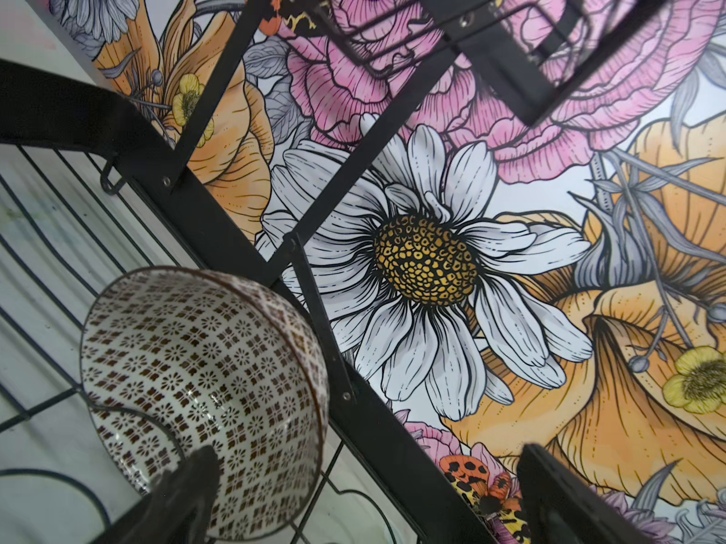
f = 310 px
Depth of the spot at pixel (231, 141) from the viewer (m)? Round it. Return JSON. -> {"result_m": 0.34}
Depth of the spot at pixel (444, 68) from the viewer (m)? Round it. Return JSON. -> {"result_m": 0.15}
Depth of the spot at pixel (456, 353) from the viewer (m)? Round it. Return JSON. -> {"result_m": 0.31}
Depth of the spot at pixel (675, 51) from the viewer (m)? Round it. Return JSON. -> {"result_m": 0.21}
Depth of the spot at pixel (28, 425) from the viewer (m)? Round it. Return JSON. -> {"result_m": 0.13}
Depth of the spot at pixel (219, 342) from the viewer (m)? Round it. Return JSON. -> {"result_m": 0.17}
